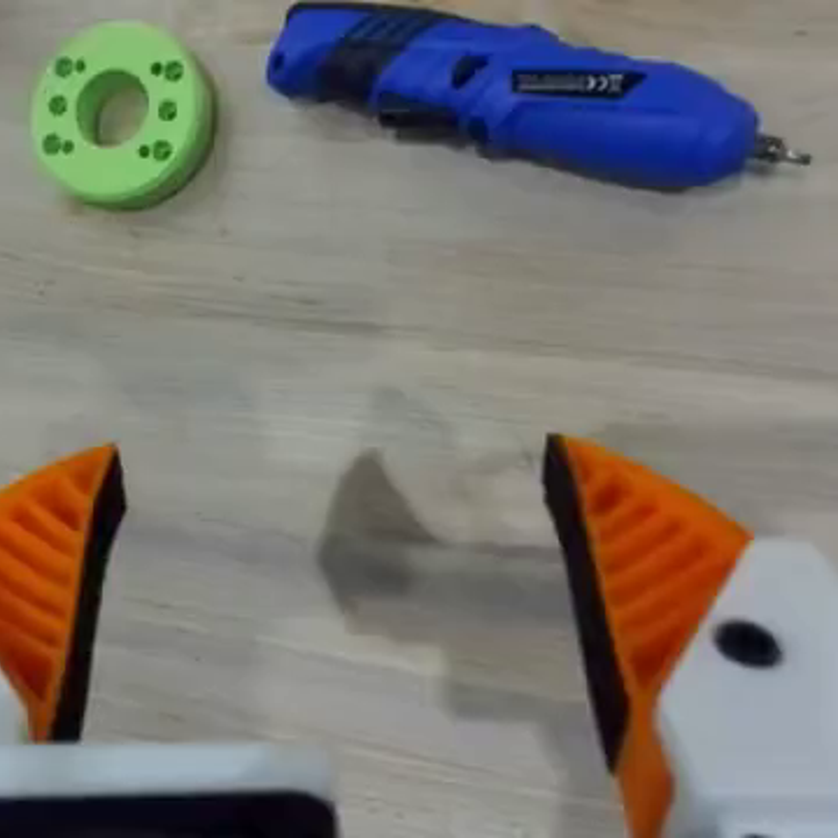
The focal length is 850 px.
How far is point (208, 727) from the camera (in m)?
0.397
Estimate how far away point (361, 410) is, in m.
0.391
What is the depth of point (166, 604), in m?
0.406
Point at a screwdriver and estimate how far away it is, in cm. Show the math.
Location: (515, 94)
Opposite edges: (274, 39), (809, 156)
Apparent size = √((809 - 274)² + (156 - 39)²) = 548 px
Real size ≈ 23.2 cm
Distance = focal length × real size / apparent size = 850 × 23.2 / 548 = 36.0 cm
